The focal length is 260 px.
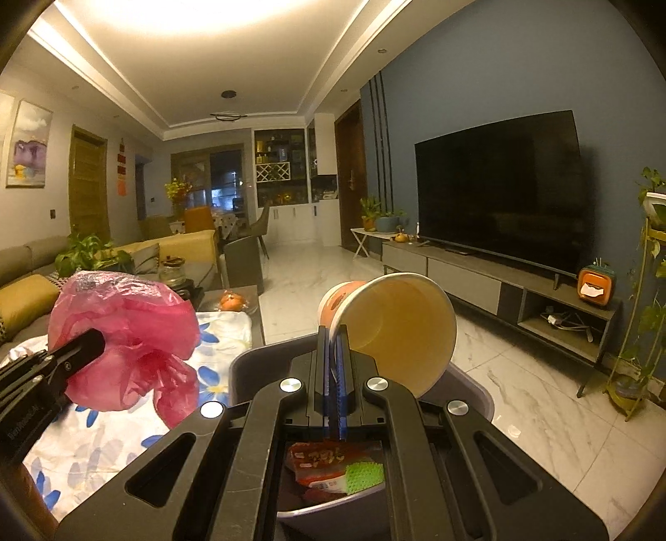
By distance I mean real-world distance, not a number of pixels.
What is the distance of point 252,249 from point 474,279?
1751 mm

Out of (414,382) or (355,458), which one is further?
(355,458)

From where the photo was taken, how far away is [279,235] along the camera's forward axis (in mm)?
4833

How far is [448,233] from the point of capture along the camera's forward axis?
179.9cm

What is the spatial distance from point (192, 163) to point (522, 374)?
18.058 ft

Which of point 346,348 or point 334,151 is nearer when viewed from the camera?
point 346,348

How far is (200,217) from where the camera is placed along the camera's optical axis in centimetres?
281.6

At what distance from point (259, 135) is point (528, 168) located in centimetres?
465.2

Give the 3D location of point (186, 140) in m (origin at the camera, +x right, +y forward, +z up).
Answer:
(-2.822, 3.982, 2.572)

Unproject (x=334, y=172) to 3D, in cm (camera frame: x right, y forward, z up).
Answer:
(7.5, 430.2, 176.6)

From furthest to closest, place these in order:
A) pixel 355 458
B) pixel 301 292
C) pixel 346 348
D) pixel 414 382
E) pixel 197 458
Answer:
pixel 301 292
pixel 355 458
pixel 414 382
pixel 346 348
pixel 197 458

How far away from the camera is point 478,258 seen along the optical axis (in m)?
1.517

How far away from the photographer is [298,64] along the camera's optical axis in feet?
8.055

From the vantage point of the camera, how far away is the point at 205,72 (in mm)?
2194

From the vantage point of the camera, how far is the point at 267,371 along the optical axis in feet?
1.031

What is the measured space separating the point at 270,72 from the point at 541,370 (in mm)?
3961

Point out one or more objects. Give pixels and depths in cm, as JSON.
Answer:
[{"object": "grey bin", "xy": [474, 389], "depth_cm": 19.4}]

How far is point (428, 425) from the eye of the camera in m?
0.063
